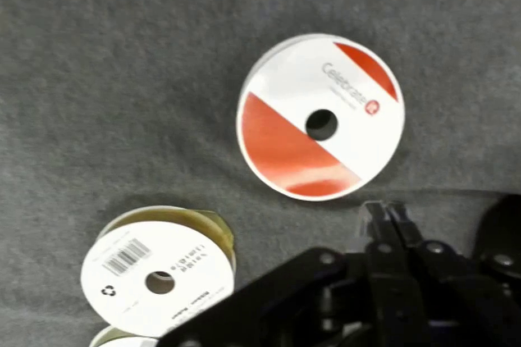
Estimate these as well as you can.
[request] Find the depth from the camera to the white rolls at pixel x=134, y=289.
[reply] roughly 28.3 centimetres
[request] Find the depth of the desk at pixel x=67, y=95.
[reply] roughly 24.4 centimetres
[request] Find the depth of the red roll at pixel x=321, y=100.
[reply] roughly 23.7 centimetres
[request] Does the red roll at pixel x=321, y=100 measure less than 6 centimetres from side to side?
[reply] no
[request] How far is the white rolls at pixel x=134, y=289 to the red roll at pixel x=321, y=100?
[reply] roughly 18.1 centimetres
